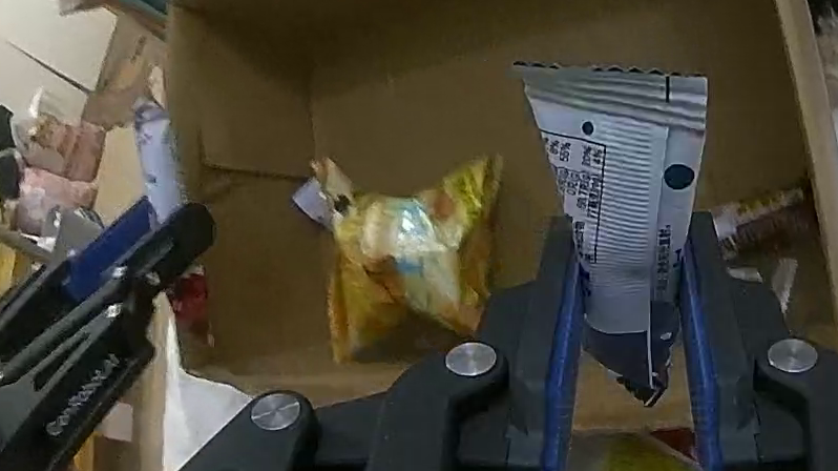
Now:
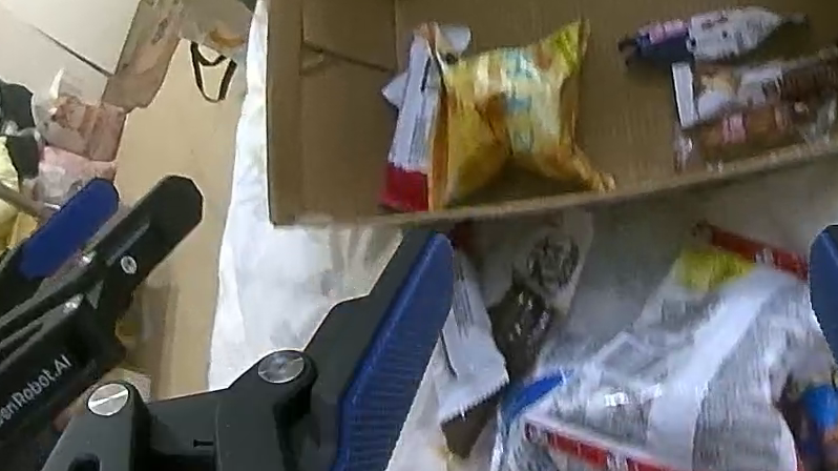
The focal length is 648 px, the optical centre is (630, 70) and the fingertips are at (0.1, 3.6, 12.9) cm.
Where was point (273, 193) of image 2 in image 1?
[182, 336]
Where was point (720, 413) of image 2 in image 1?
out of view
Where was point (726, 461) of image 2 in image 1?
out of view
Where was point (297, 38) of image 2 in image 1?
[198, 159]
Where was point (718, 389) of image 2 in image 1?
out of view
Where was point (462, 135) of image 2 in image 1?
[355, 292]
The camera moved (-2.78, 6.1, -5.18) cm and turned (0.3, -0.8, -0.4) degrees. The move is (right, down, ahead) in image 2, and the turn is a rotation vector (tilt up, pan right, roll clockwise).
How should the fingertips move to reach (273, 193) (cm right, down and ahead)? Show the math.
In image 1: (182, 336)
Lens distortion: too large to triangulate
Depth ~ 27.7 cm
Right of the camera ~ -17.4 cm
Down from the camera ~ 6.0 cm
Offset = (right, down, depth) - fingertips = (-17.4, 6.0, 27.7) - (0.1, 3.6, 12.9) = (-17.5, 2.4, 14.8) cm
If I closed now, would that point be between the fingertips? no
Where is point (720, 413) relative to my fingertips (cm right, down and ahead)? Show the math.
In image 1: out of view, so can't triangulate
Depth ~ 17.0 cm
Right of the camera ~ 2.7 cm
Down from the camera ~ 10.1 cm
Offset = (right, down, depth) - fingertips = (2.7, 10.1, 17.0) - (0.1, 3.6, 12.9) = (2.6, 6.5, 4.1) cm
If I closed now, would that point be between the fingertips? no
